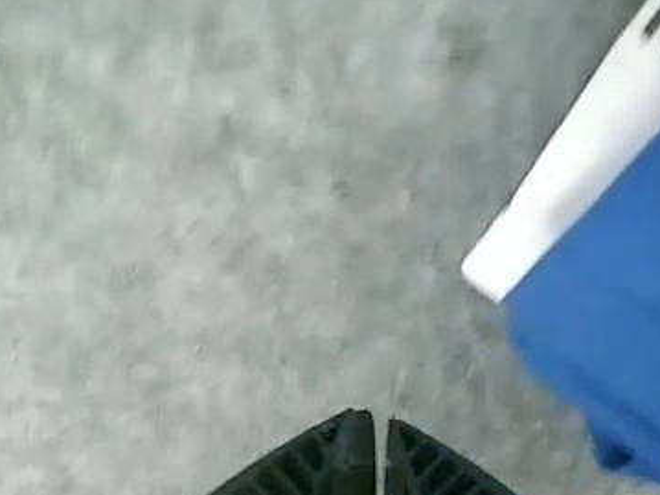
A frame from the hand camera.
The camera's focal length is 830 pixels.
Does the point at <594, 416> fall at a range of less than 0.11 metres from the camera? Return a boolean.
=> false
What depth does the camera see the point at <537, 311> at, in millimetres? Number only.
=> 157
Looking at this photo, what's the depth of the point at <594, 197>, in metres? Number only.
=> 0.172
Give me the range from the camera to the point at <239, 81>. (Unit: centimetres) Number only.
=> 19.3
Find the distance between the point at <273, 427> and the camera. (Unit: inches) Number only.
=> 8.9
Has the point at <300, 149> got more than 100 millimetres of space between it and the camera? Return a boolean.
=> true
